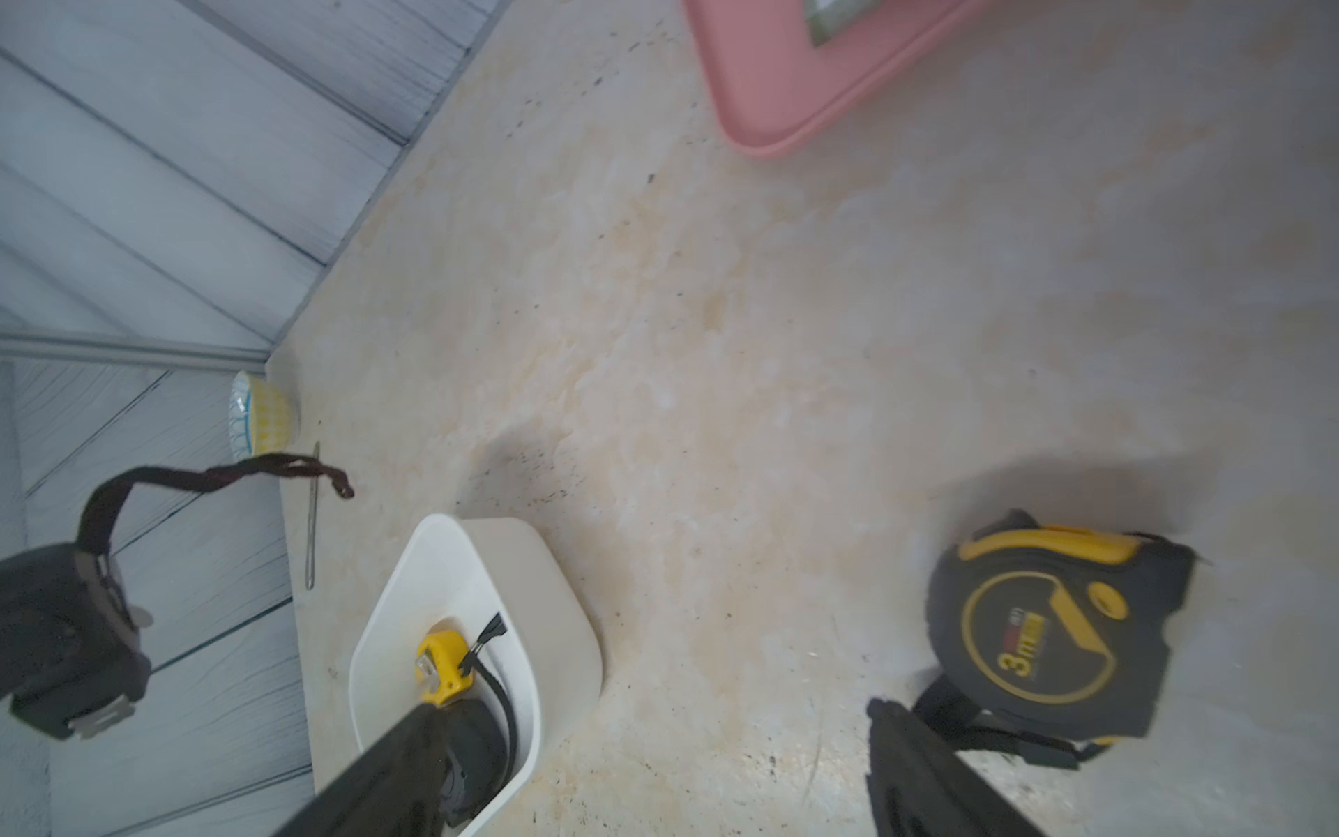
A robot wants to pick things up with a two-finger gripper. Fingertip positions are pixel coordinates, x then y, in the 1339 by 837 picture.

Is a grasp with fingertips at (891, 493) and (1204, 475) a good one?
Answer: No

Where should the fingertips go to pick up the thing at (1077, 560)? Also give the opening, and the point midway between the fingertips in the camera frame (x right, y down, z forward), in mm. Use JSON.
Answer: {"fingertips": [[902, 596], [1224, 619]], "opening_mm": 87, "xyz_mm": [133, 53, 165]}

